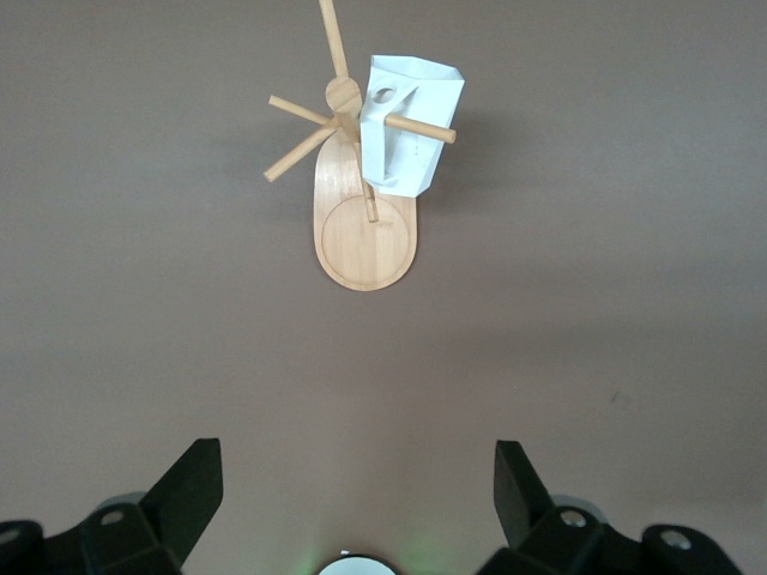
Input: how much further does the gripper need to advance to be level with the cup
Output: About 23.5 centimeters.
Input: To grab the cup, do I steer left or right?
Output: Right.
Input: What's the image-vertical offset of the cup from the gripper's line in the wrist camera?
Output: Up by 16.6 centimeters.
